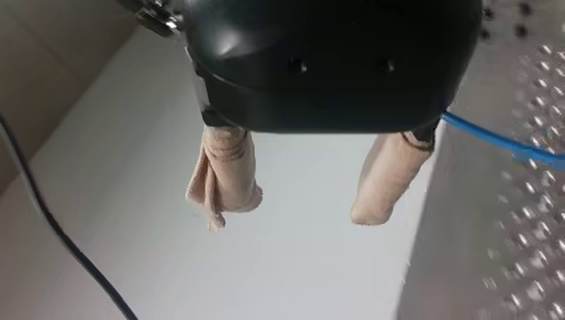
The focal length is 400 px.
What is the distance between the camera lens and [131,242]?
1314mm

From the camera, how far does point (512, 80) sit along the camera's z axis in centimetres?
32.7

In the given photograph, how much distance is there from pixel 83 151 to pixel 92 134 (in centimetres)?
10.9

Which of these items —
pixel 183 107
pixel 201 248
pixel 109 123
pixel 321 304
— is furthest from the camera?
pixel 109 123

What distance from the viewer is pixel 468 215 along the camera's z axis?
273 mm

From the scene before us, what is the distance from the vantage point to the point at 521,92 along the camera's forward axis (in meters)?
0.316

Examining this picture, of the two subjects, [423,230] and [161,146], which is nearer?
[423,230]

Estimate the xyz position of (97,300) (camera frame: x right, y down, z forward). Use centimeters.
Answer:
(-60.8, 41.2, 130.7)

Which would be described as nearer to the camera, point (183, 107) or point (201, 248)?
point (201, 248)

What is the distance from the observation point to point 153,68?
2.075 meters

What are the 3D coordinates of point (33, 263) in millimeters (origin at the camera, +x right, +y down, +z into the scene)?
(-974, 349, 1562)

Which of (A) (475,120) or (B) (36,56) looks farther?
(B) (36,56)

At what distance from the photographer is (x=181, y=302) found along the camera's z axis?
0.962 m

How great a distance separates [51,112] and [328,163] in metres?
1.788

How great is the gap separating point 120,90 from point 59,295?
1086 millimetres

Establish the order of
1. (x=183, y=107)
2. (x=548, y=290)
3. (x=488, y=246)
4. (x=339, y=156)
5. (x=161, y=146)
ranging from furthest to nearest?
(x=183, y=107) > (x=161, y=146) > (x=339, y=156) > (x=488, y=246) > (x=548, y=290)

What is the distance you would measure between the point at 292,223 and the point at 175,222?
0.567 m

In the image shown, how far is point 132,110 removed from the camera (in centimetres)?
189.5

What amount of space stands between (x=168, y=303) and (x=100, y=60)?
172.8cm

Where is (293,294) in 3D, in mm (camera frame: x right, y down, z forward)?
(12, 227, 757)

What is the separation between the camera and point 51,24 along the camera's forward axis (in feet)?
6.567

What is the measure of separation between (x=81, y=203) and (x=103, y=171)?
0.158 m

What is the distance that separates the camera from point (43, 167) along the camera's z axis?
73.92 inches
